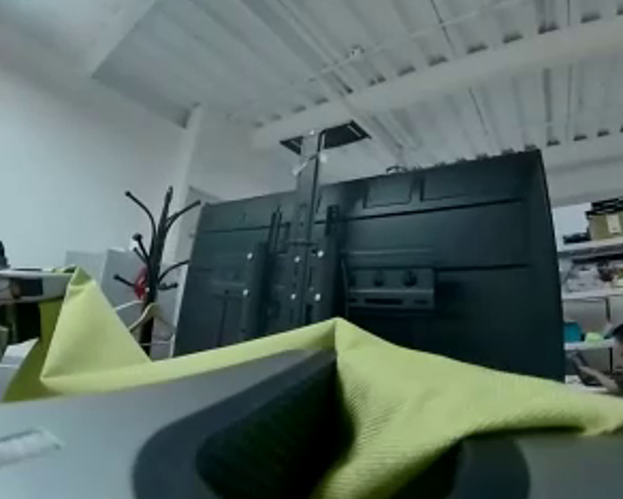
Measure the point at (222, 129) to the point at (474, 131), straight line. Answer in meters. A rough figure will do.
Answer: 2.3 m
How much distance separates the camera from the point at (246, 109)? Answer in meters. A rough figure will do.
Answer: 2.6 m
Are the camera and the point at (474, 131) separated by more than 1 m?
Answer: yes
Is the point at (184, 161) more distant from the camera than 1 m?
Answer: yes
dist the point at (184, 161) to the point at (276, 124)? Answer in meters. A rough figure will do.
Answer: 0.9 m
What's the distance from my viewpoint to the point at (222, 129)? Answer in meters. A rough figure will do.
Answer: 2.7 m
